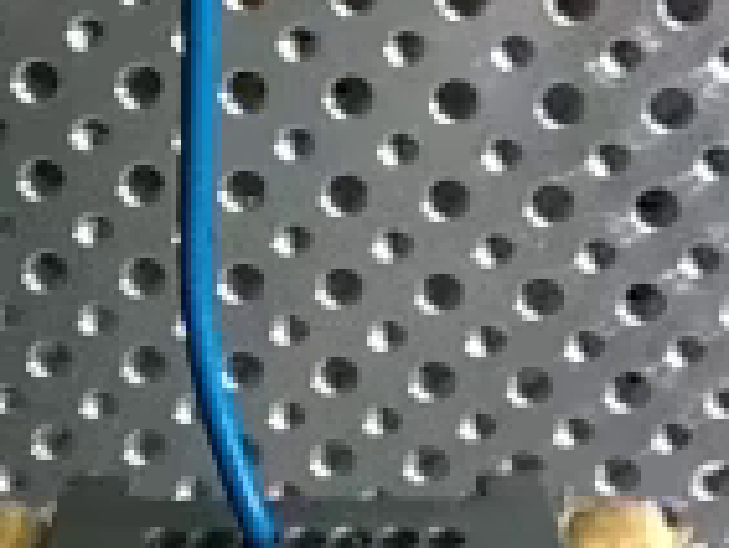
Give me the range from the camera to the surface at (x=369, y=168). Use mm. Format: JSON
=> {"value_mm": 301}
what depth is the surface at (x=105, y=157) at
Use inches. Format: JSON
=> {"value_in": 11.9}
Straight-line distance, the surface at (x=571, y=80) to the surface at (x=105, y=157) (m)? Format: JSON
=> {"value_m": 0.090}
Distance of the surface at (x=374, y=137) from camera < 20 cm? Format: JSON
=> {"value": false}
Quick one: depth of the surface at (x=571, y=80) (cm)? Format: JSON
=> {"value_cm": 29.3}
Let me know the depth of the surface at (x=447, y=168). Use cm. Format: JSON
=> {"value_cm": 30.1}
